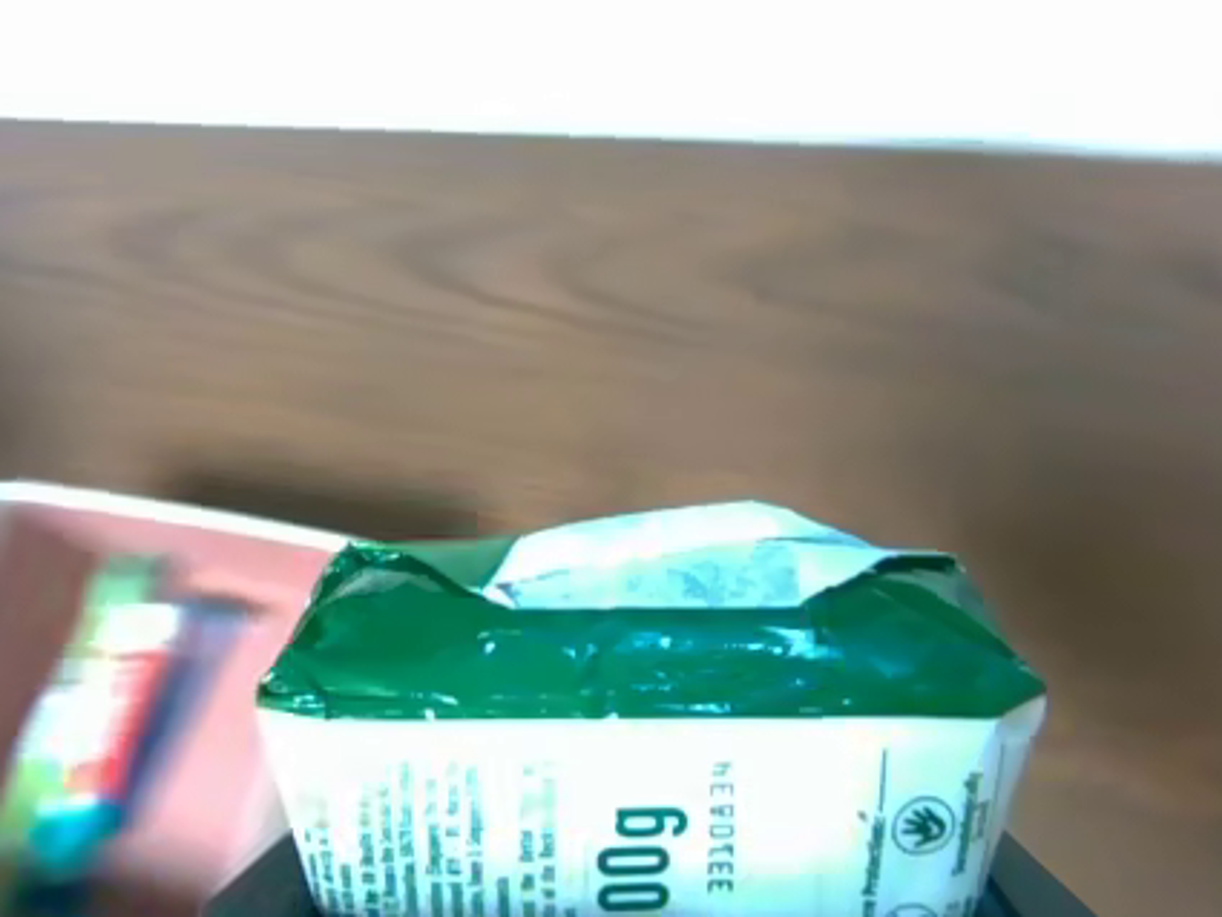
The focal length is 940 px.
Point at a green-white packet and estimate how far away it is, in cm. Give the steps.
Position in the image: (651, 731)
Edge pixels: (274, 768), (1019, 768)
Size in pixels = 1019 − 274 = 745 px
Real size ≈ 5.2 cm
Depth = focal length × real size ÷ size in pixels = 940 × 5.2 ÷ 745 = 6.6 cm
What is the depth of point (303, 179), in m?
0.590
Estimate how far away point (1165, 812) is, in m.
0.369
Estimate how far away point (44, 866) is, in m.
0.420
